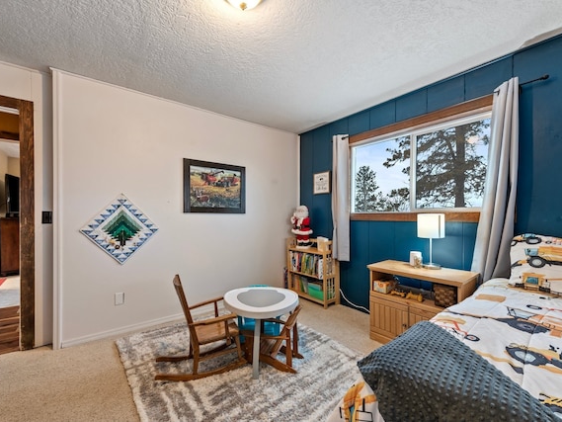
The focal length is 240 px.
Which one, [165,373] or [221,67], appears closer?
[165,373]

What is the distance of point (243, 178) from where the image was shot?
331 cm

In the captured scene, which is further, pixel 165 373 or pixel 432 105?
pixel 432 105

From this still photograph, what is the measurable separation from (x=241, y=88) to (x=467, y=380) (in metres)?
2.65

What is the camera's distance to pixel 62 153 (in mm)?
2105

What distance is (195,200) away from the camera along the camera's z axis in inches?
115

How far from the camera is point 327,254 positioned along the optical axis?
10.4 ft

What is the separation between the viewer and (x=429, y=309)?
2077mm

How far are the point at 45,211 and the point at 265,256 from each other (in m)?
2.46

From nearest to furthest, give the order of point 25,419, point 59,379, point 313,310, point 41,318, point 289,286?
1. point 25,419
2. point 59,379
3. point 41,318
4. point 313,310
5. point 289,286

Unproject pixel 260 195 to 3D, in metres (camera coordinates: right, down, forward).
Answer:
(-0.31, -0.23, 3.50)

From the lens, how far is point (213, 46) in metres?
1.85

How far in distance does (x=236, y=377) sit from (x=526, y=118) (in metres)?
2.99

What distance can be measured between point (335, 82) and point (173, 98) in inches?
68.6

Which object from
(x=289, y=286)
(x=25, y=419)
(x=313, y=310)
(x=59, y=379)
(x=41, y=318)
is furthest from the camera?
(x=289, y=286)

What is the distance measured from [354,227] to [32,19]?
341 centimetres

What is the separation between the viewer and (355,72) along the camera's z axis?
88.7 inches

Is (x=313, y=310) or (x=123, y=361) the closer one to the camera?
(x=123, y=361)

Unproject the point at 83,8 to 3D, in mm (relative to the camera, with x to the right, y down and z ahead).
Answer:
(-1232, -1258, 1460)

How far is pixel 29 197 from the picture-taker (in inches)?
79.8

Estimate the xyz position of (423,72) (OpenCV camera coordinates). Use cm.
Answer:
(128, -126, 229)

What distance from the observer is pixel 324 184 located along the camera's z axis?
354 cm

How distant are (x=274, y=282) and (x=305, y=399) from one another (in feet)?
6.84
